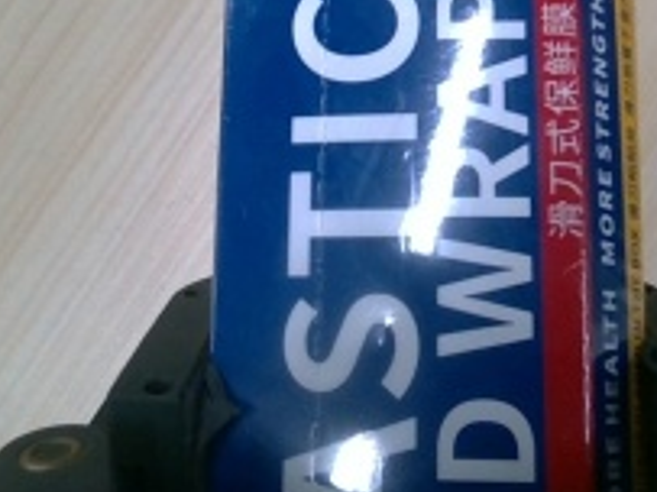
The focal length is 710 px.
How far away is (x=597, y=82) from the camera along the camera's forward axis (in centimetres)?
8.2

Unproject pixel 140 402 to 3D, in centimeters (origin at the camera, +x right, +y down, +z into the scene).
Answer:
(-2.0, 1.6, 7.3)

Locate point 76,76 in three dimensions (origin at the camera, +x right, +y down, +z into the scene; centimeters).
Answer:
(-8.8, -5.9, 24.9)

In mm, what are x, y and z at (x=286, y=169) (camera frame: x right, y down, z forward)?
(-5, -9, 84)

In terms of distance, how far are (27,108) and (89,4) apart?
0.04 metres

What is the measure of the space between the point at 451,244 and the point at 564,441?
0.03 m

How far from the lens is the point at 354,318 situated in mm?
80

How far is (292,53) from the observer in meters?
0.09

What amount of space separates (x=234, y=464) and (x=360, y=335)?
0.068ft

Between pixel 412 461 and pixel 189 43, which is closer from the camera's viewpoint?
pixel 412 461

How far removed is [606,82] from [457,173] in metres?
0.02

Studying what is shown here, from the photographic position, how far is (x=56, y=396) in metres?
0.23

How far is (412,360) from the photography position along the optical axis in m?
0.08

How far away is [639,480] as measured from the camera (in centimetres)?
7.7

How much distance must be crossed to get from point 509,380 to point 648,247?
0.625 feet

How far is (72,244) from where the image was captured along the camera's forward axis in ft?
0.79

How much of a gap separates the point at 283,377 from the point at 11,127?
20.4cm

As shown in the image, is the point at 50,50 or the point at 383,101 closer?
the point at 383,101

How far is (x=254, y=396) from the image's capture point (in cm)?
8.1

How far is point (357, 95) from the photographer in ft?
0.28

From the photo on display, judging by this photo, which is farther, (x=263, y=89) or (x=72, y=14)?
(x=72, y=14)
